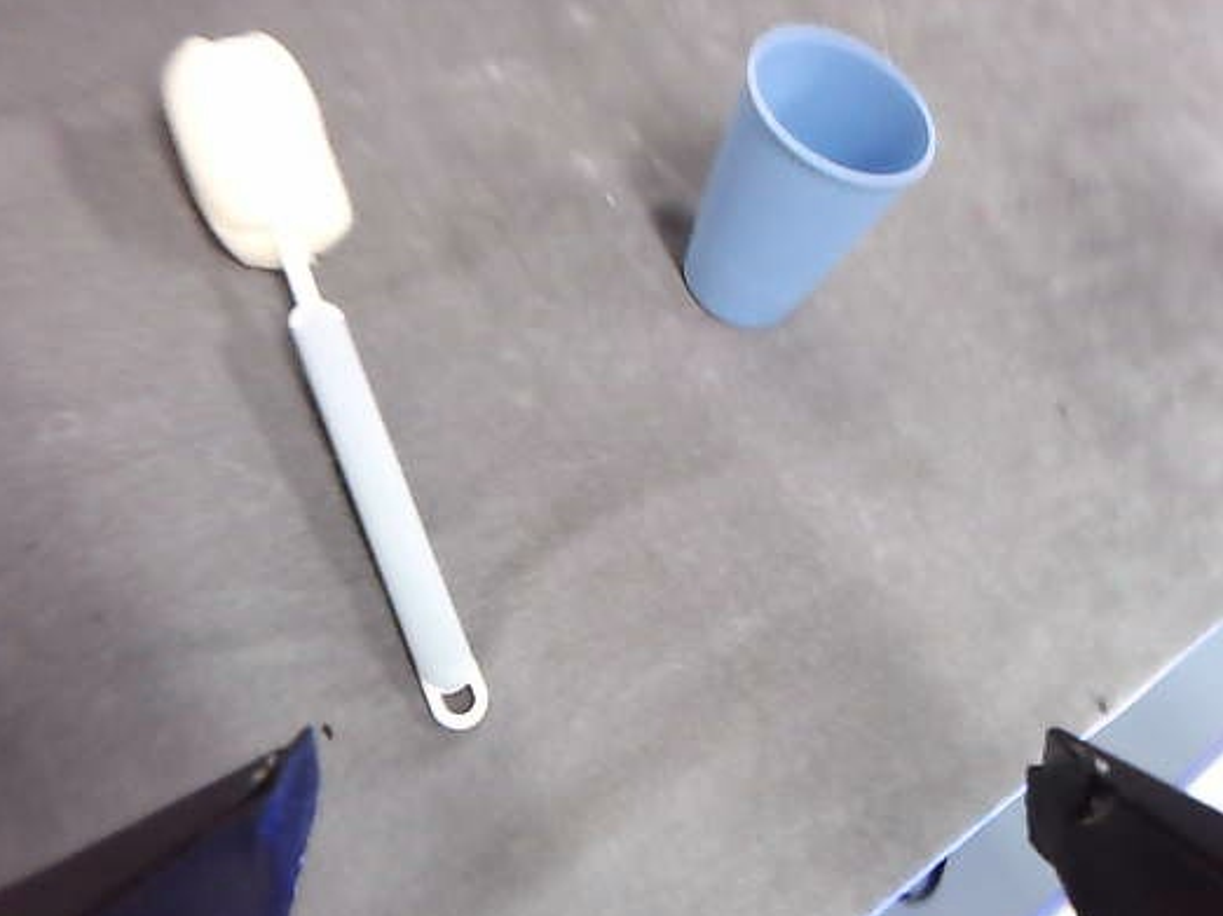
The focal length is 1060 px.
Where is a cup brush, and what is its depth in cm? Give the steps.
Location: (357, 450)
Endpoints: (217, 40), (454, 727)
Size in pixels = sqrt((454 - 217)^2 + (727 - 40)^2) = 727 px
True size: about 26.8 cm
Distance = focal length * true size / size in pixels = 1060 * 26.8 / 727 = 39.1 cm
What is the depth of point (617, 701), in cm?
38.4
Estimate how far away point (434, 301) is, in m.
0.44
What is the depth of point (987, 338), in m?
0.55
